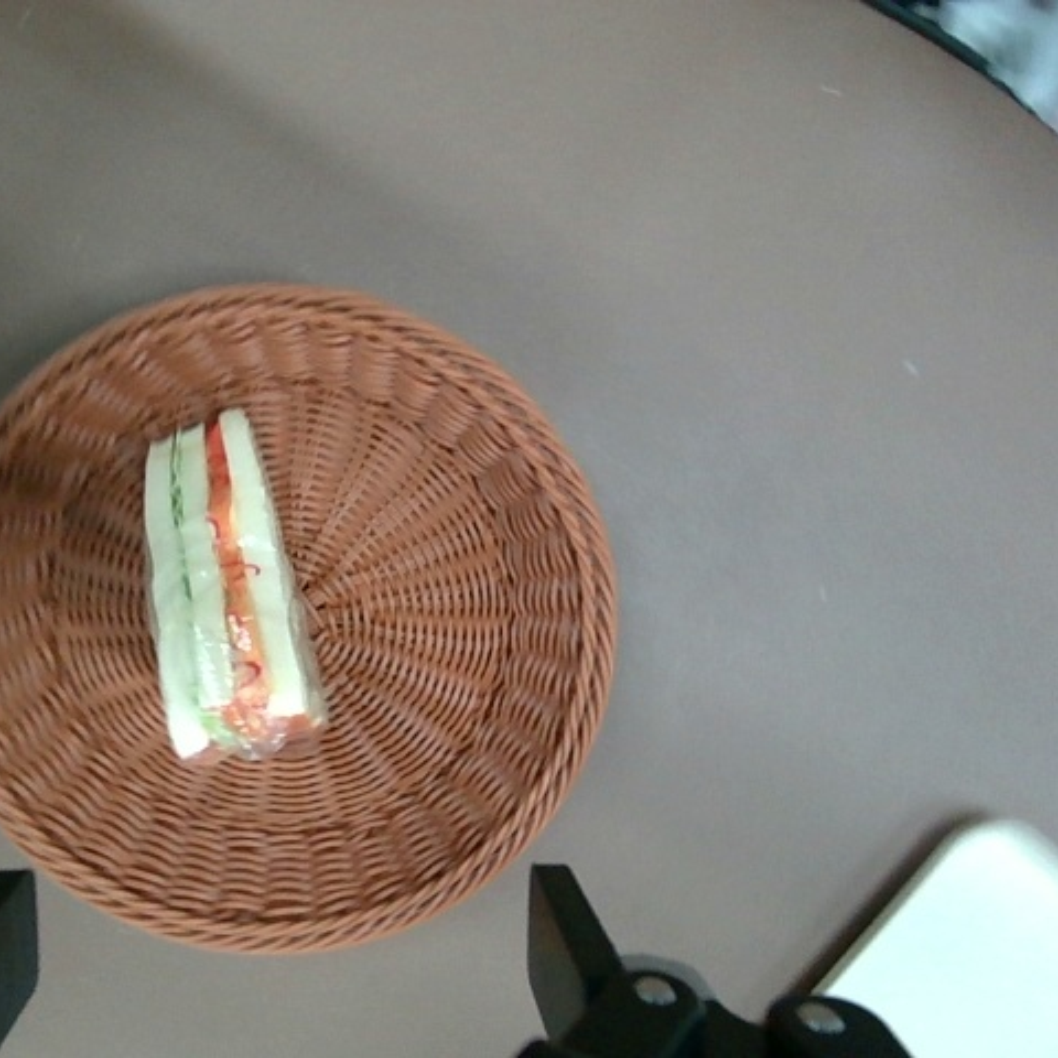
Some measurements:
(1) To pick up the sandwich, how wide is it across? A rough figure will do. Answer in a sentence.
Solution: From the image, the width of the sandwich is estimated at 5 cm.
(2) Pick the farther one: the basket or the sandwich. Answer in a sentence.
Solution: In this photo, of the basket and the sandwich, the more distant one is the basket.
(3) Tell me how far it is between the sandwich at (234, 587) and the basket at (444, 774). A rough figure will do. Answer in a sentence.
Solution: The Euclidean distance from the sandwich to the basket measures 17 cm.
